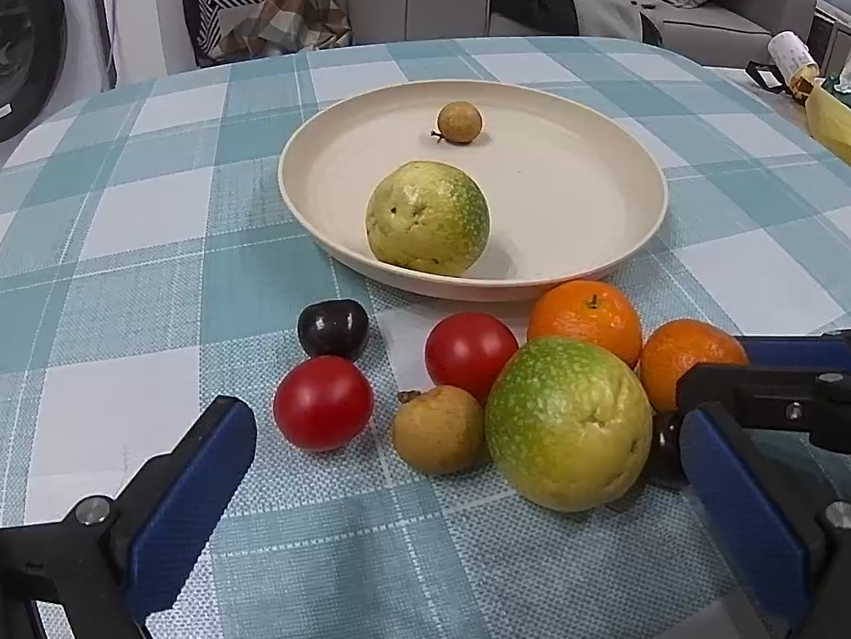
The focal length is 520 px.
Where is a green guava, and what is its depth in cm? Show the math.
Position in the image: (426, 220)
Edges: (368, 201), (489, 231)
Apparent span = √((489 - 368)² + (231 - 201)²) = 125 px
Real span ≈ 4.7 cm
Distance = focal length · real span / apparent span = 520 · 4.7 / 125 = 19.6 cm
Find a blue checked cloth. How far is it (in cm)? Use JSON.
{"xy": [147, 232], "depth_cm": 23.5}
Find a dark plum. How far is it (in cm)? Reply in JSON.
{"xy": [332, 329], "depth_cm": 17.2}
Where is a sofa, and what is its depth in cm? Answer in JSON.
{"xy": [714, 29], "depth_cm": 116.4}
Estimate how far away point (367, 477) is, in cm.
15.0
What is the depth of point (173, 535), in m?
0.068
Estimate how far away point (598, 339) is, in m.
0.164
